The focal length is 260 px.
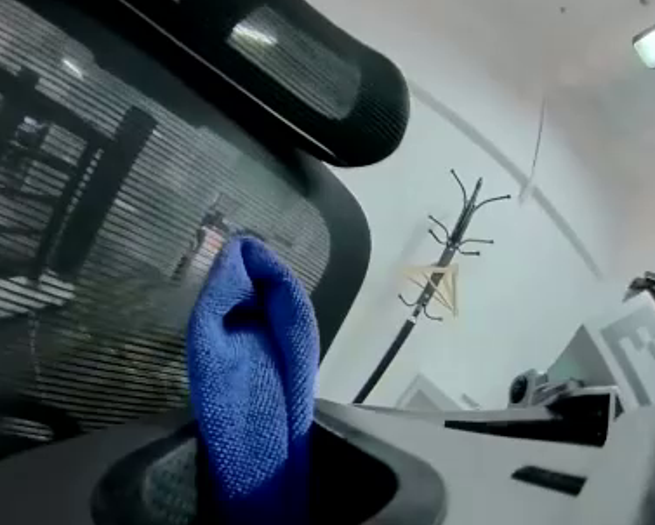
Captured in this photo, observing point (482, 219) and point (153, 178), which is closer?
point (153, 178)

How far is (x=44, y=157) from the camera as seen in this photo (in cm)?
8.0

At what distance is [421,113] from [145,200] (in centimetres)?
168.4

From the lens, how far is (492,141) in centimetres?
149.3

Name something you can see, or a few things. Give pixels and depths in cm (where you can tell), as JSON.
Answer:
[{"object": "blue cloth", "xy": [252, 355], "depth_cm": 7.7}, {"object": "headrest", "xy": [212, 6]}]

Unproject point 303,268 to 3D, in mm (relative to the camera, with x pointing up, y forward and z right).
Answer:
(-6, 241, -22)

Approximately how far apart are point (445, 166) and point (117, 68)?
64.71 inches

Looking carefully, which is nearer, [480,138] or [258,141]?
[258,141]

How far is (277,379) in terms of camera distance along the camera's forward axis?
7.8 cm

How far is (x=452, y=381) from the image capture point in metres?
1.55

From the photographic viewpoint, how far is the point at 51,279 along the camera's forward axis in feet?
0.30

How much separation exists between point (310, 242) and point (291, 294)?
159mm

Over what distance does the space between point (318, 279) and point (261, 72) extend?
0.18 meters

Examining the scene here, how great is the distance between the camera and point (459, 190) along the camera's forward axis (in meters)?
1.49

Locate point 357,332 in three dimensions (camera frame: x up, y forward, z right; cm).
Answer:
(-37.3, 139.7, 16.4)

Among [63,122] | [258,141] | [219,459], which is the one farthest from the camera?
[258,141]

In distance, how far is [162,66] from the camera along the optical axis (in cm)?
12.1

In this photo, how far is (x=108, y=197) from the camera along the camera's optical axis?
113 mm
